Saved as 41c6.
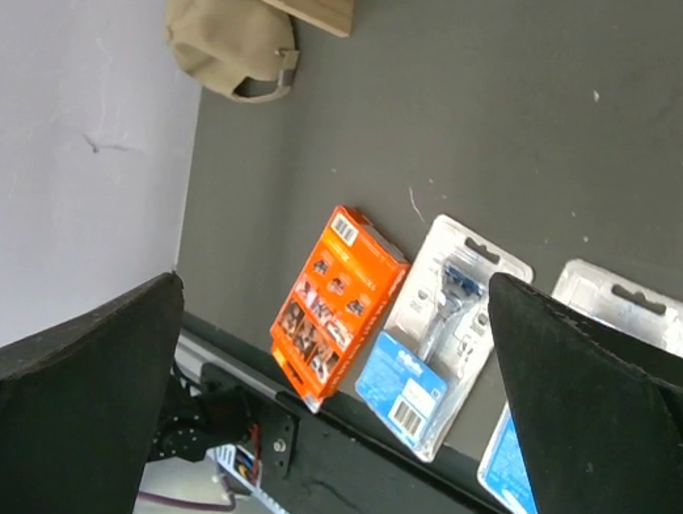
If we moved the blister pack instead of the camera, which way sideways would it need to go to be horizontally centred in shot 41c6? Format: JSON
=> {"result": "left"}
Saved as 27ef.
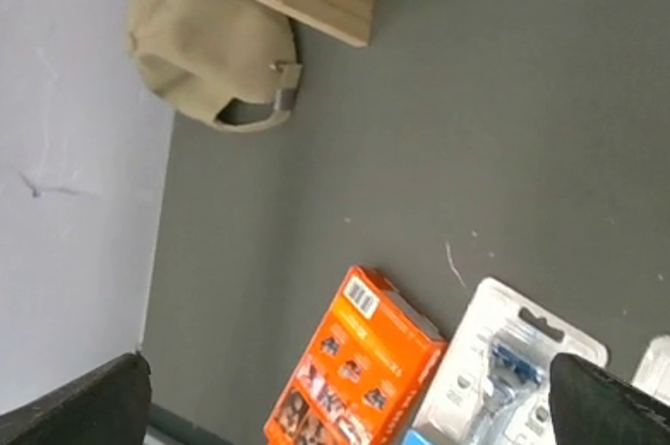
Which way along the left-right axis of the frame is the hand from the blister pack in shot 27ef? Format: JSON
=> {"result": "left"}
